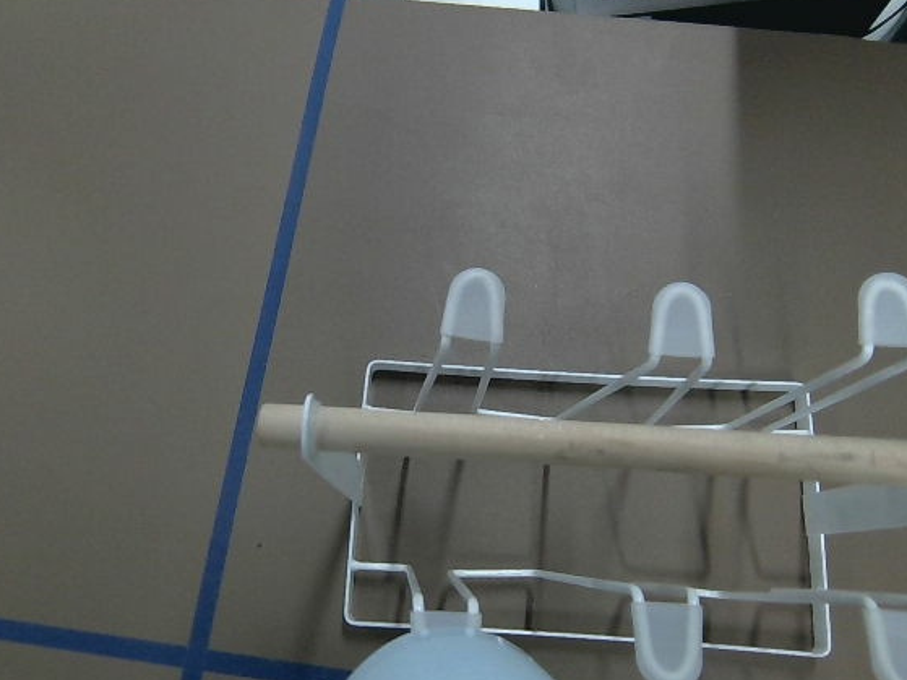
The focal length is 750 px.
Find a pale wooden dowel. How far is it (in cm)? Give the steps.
Location: (735, 453)
Endpoints: (626, 467), (628, 426)
Span in pixels = sqrt((628 - 626)^2 + (467 - 426)^2) = 41 px
Real span: about 1.2 cm
Depth = focal length * real span / span in pixels = 750 * 1.2 / 41 = 22.0 cm
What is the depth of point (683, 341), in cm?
24.5
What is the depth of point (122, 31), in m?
0.478
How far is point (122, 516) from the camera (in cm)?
38.7
